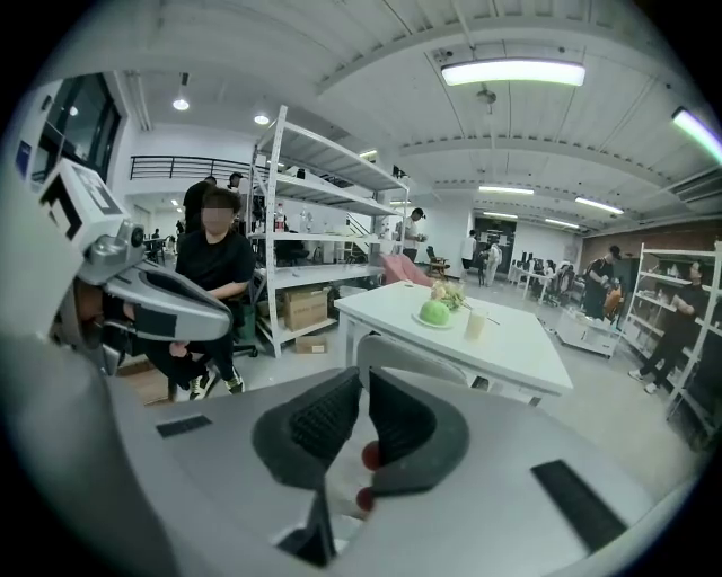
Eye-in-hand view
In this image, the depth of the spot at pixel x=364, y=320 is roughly 63cm.
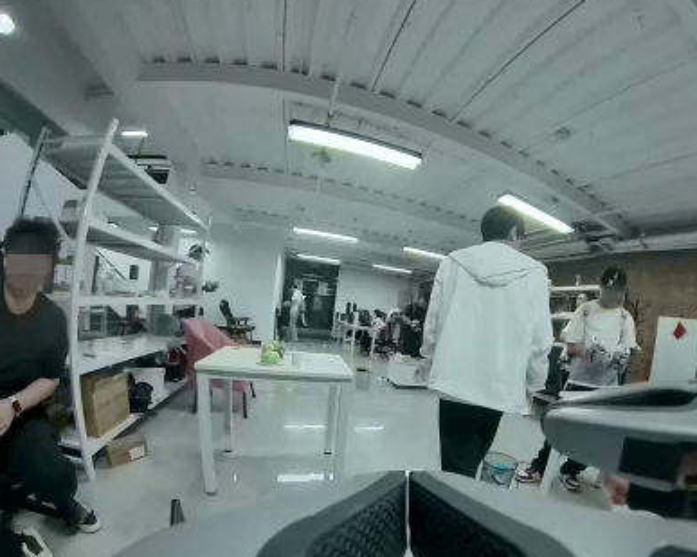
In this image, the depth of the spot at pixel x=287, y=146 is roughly 330cm.
